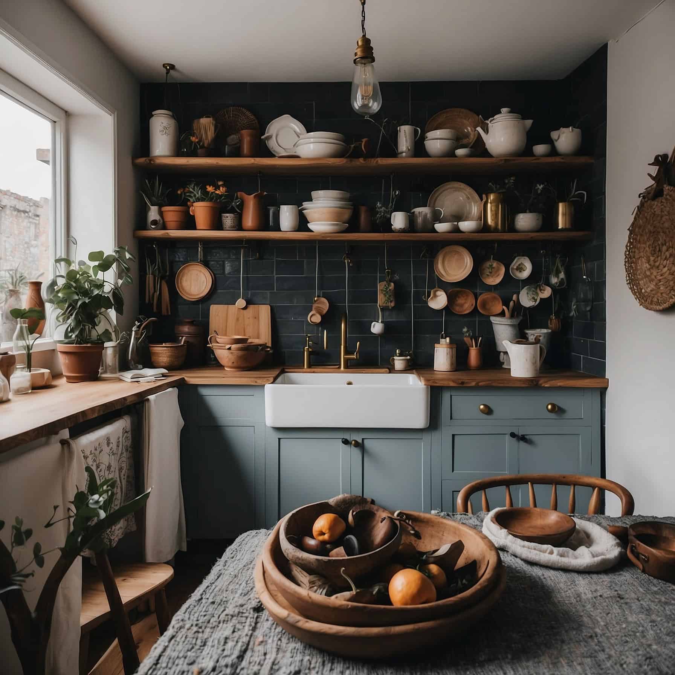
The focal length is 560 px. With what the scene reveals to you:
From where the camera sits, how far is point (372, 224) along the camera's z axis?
3.28m

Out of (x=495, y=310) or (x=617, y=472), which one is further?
(x=495, y=310)

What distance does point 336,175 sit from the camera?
3.39m

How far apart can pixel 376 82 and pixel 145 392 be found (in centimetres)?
155

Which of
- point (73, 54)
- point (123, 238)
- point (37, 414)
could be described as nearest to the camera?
point (37, 414)

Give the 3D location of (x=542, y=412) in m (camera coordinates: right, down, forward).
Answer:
(1.05, 0.38, 2.85)

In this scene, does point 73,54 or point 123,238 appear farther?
point 123,238

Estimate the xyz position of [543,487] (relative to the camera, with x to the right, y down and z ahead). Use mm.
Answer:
(1035, 754, 2811)

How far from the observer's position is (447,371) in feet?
10.3

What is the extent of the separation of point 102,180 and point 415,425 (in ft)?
6.83

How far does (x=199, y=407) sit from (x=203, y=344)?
0.61m

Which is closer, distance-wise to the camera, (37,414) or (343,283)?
(37,414)

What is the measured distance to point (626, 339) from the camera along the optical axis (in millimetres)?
2709

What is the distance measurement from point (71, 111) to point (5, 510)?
2.29m

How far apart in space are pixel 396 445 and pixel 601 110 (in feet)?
6.75

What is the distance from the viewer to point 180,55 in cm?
300

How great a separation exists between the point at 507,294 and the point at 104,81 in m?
2.53

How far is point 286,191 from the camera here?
3.42m

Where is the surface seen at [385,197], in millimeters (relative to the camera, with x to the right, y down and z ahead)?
(294, -853, 3400)

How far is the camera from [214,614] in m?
0.85

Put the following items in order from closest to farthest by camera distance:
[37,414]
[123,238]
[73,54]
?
[37,414] → [73,54] → [123,238]

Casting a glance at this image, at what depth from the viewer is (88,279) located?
2.54 m

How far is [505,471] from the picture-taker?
2836mm
